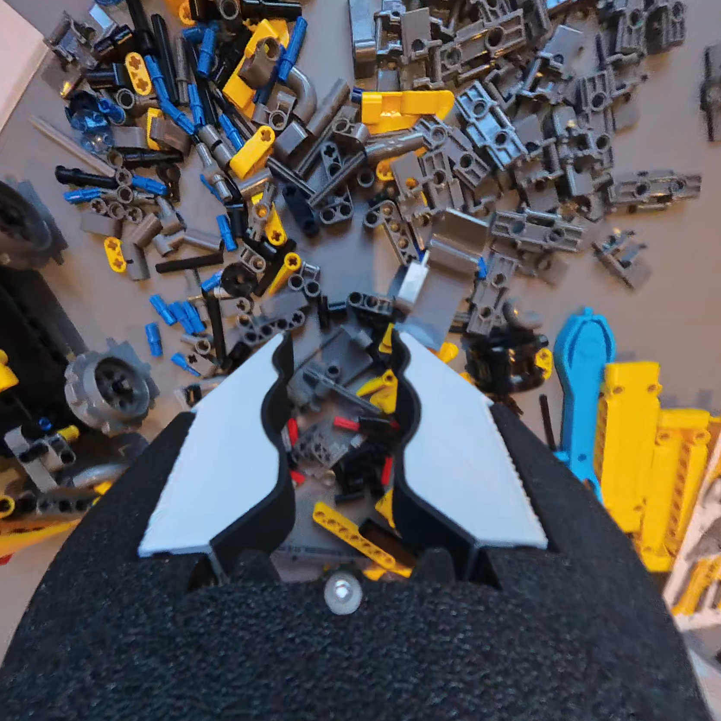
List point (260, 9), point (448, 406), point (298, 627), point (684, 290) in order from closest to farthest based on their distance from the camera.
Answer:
1. point (298, 627)
2. point (448, 406)
3. point (260, 9)
4. point (684, 290)

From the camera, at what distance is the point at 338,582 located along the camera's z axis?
0.052 meters

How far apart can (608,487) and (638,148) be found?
6.32 inches

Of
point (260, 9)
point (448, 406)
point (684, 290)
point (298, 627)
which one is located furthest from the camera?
point (684, 290)

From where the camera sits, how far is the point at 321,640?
0.149 feet

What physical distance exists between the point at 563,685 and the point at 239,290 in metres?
0.162

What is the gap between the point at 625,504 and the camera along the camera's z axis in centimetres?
18.2

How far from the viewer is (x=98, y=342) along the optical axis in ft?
0.550

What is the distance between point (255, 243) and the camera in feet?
0.515

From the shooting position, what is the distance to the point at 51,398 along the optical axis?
0.484 feet

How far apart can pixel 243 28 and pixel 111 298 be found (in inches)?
5.10

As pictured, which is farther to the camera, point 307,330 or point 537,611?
point 307,330

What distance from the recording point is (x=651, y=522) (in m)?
0.188

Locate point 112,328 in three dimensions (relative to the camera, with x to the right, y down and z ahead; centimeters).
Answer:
(-12.4, -1.6, 16.7)

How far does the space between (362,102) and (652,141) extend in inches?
5.20

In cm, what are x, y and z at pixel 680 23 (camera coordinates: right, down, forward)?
(12.7, -13.5, 15.0)

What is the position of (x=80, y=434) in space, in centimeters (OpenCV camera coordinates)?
(-13.1, 3.5, 15.5)

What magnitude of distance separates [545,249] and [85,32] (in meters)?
0.212

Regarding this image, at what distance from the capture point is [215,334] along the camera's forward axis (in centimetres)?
16.6

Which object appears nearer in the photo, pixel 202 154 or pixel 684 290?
pixel 202 154

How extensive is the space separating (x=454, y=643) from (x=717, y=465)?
0.208 metres

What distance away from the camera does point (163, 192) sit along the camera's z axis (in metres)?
0.151

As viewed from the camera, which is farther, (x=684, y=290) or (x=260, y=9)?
(x=684, y=290)
